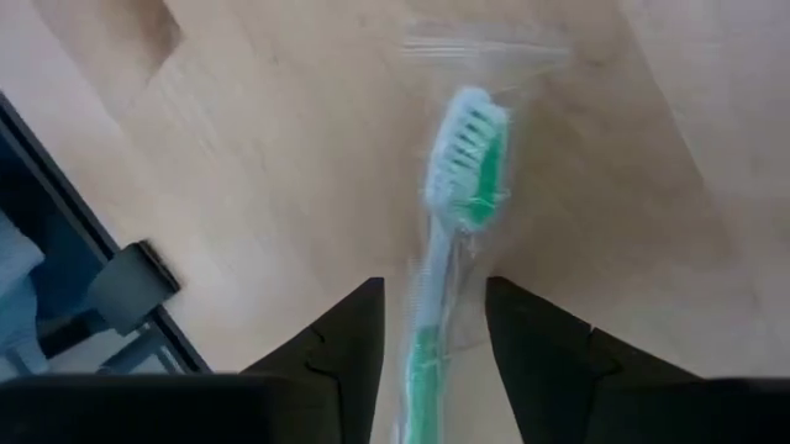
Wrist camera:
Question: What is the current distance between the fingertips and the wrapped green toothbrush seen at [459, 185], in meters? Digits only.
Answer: 0.030

